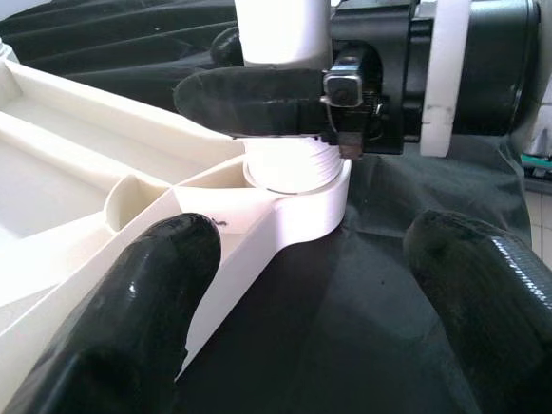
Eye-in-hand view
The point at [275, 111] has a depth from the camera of 13 cm.
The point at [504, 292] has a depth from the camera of 6 cm.
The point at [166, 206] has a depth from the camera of 19 cm.
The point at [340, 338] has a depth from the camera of 19 cm.
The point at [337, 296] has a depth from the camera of 20 cm.
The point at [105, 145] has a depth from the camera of 28 cm.
